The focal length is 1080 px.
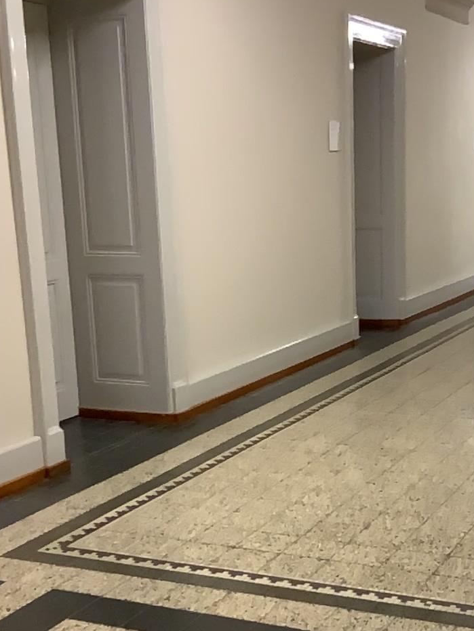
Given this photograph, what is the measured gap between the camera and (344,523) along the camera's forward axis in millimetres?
4312

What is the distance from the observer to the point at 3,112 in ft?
16.3

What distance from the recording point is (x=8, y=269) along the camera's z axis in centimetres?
504

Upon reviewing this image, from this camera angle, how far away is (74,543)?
422 centimetres

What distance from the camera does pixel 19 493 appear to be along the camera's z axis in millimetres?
4960

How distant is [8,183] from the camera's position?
16.5 feet

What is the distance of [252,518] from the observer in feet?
14.5
